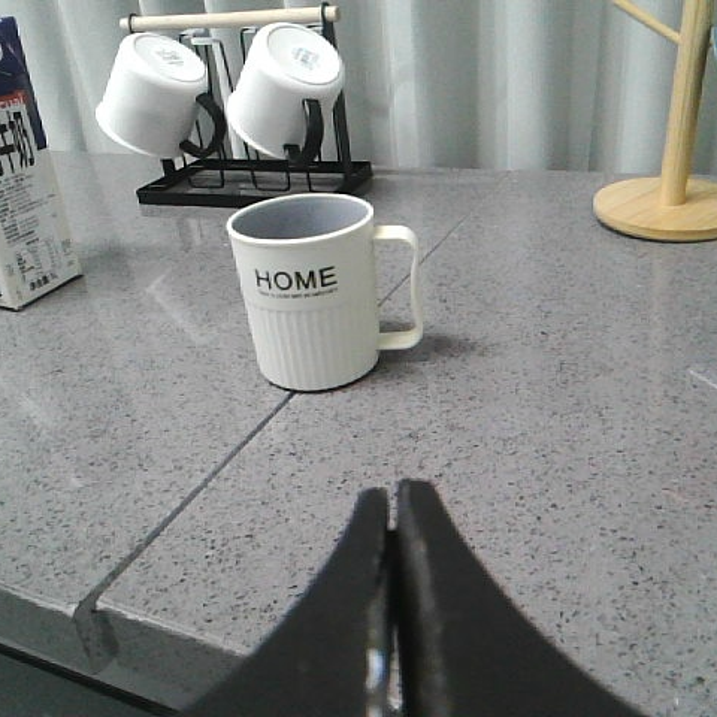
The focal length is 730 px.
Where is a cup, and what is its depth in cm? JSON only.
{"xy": [303, 253], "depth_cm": 38.6}
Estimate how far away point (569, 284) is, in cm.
53.5
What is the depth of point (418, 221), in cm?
67.3
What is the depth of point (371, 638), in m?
0.07
